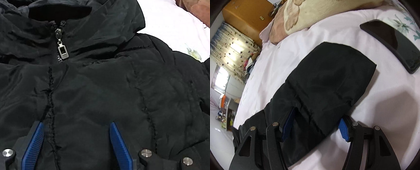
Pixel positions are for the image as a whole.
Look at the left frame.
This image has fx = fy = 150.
<question>Work out how far the surface at x=113, y=43 is from the black hooded puffer jacket at pixel x=90, y=93. Tell me briefly.</question>
<answer>Looks like 10.6 centimeters.</answer>
<question>Between the surface at x=55, y=43 and the black hooded puffer jacket at pixel x=90, y=93, which is nearer the lens? Tell me briefly.</question>
<answer>Should be the black hooded puffer jacket at pixel x=90, y=93.</answer>
<question>Give me the range from the camera to the surface at x=202, y=84. Answer in a sentence.</question>
<answer>It's 22.7 centimeters away.</answer>
<question>Which one is closer up, the surface at x=195, y=140 or the surface at x=87, y=14? Tell me briefly.</question>
<answer>Looks like the surface at x=195, y=140.</answer>
<question>depth of the surface at x=117, y=155
Answer in a sentence.</question>
<answer>I'd say 9.4 centimeters.</answer>
<question>Can you see whether the surface at x=113, y=43 or the surface at x=176, y=17 is farther from the camera? Tell me briefly.</question>
<answer>the surface at x=176, y=17</answer>
<question>Estimate the true distance between the surface at x=176, y=17 and the surface at x=55, y=43. Tell me briefly.</question>
<answer>Just about 51.1 centimeters.</answer>
